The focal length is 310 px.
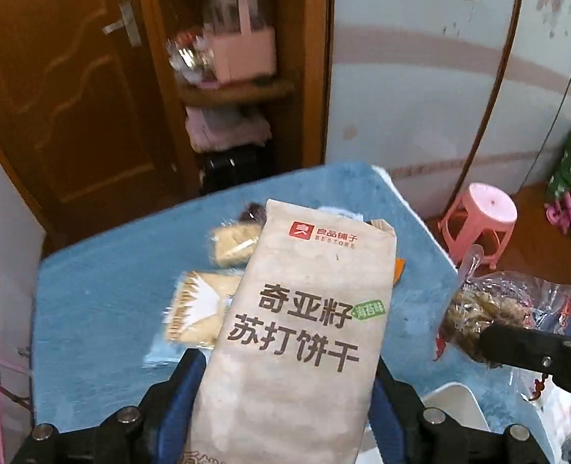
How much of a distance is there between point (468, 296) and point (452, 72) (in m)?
1.005

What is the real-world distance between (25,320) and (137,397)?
116.3 cm

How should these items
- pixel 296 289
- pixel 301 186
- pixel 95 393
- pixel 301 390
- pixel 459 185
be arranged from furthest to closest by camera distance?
1. pixel 459 185
2. pixel 301 186
3. pixel 95 393
4. pixel 296 289
5. pixel 301 390

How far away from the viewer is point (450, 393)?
25.4cm

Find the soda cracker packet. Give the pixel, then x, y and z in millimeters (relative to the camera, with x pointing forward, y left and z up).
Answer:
(297, 363), at (97, -4, -44)

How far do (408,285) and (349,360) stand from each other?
359 mm

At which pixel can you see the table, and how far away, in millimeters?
(98, 288), 421 millimeters

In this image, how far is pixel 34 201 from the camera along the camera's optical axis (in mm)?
1210

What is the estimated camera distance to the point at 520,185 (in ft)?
5.147

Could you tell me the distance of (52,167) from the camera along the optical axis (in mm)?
1158

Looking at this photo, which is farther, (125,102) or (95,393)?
(125,102)

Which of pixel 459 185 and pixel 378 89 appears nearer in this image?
pixel 378 89

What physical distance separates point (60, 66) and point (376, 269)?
55.04 inches

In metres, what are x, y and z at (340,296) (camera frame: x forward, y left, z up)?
(0.110, -0.020, -0.023)

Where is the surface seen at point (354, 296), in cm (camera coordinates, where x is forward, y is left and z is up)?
(11.1, -2.6, -2.3)

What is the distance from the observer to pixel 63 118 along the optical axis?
1035 millimetres

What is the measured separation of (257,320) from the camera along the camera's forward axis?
4.15 inches

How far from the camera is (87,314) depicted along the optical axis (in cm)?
39.0

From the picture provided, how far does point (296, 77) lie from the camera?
74.6 centimetres
